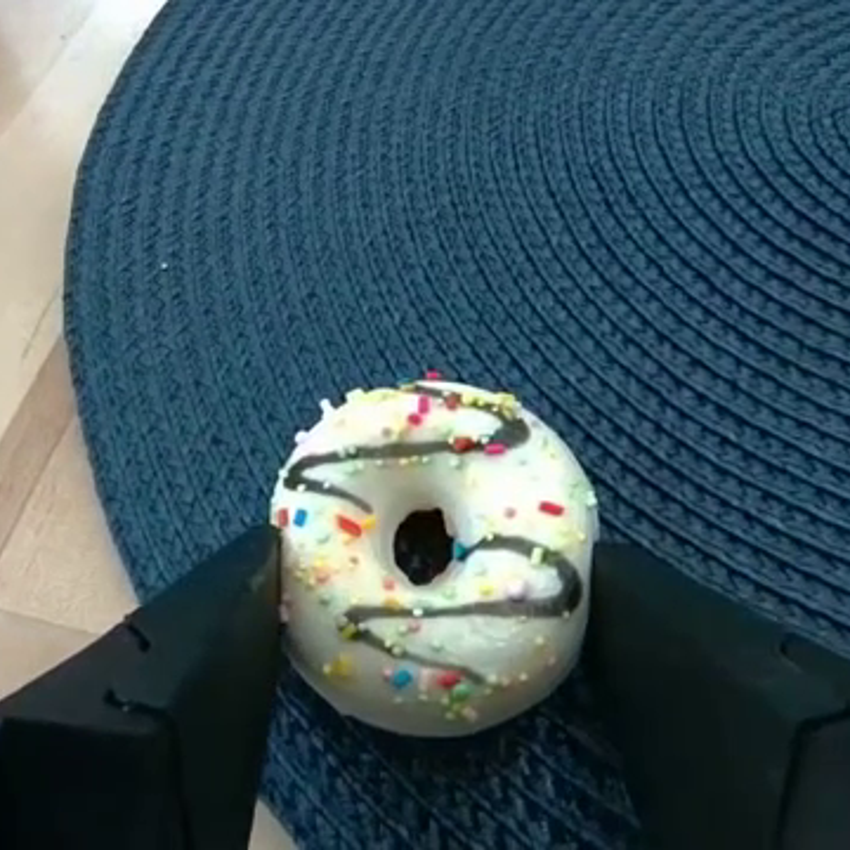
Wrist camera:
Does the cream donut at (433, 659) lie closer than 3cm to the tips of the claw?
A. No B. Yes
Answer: B. Yes
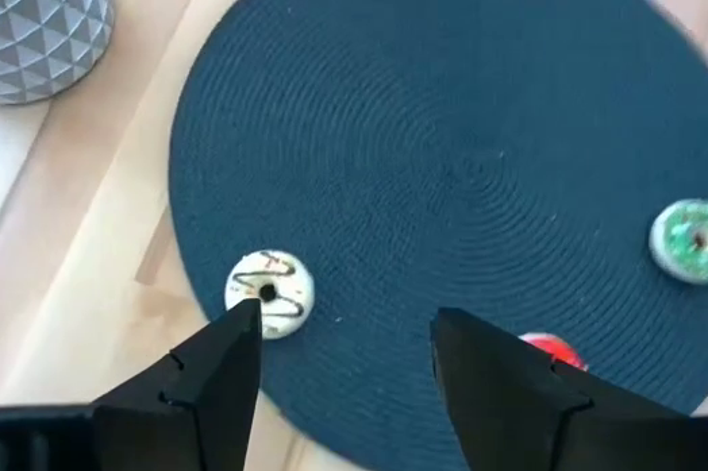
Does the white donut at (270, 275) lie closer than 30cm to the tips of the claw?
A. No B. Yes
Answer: B. Yes
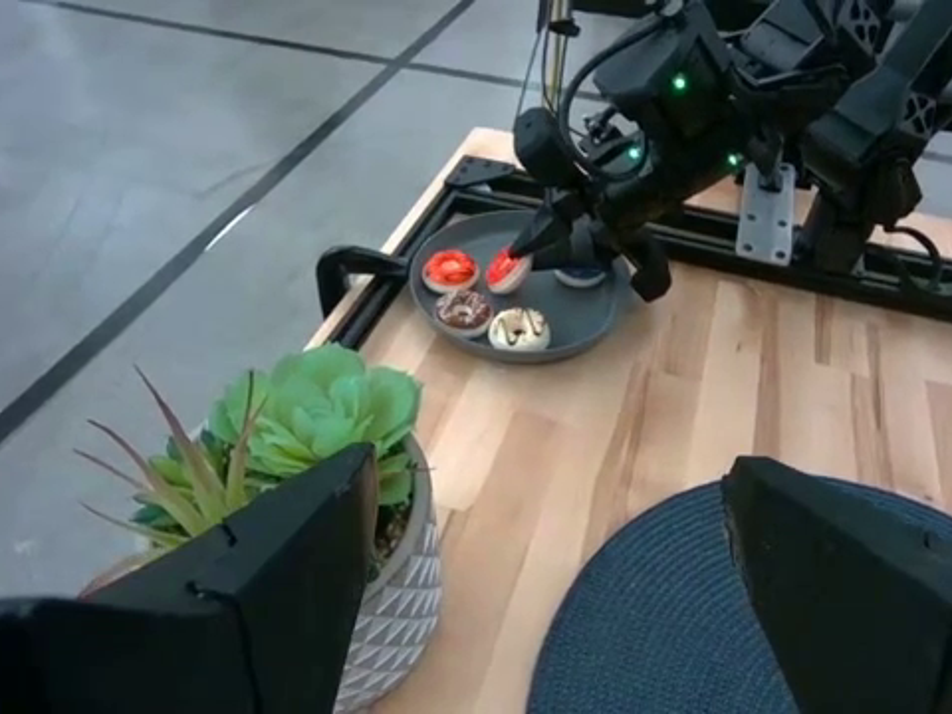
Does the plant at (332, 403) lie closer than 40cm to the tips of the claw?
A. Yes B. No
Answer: A. Yes
